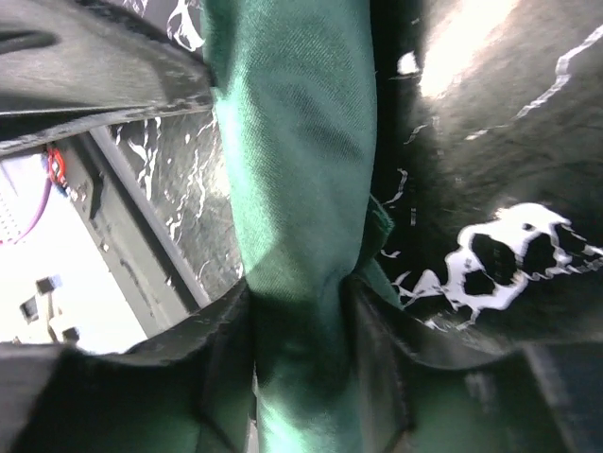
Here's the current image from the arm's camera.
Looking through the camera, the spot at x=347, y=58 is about 10 cm away.
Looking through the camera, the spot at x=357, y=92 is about 11 cm away.
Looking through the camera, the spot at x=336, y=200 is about 11 cm away.
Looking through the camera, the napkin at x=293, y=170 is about 10 cm away.
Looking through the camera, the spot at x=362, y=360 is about 10 cm away.
